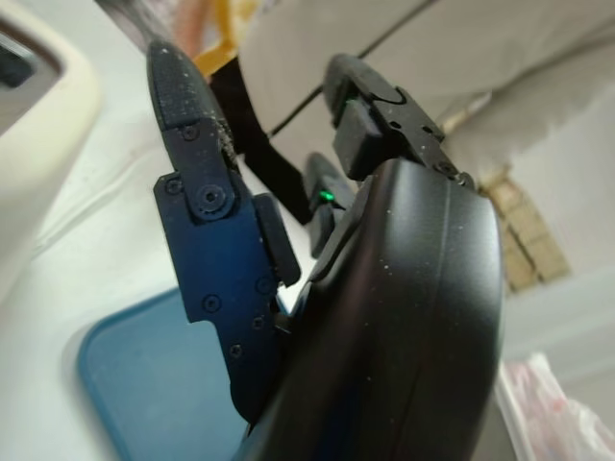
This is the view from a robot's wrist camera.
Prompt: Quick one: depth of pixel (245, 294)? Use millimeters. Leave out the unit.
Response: 69

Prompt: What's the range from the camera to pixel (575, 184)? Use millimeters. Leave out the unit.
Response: 2684

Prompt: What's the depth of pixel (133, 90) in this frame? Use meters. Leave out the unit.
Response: 0.437

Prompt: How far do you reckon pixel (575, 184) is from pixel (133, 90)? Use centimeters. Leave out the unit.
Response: 363.7

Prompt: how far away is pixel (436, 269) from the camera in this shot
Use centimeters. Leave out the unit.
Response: 6.0

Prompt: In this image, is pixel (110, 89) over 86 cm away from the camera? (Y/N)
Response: N

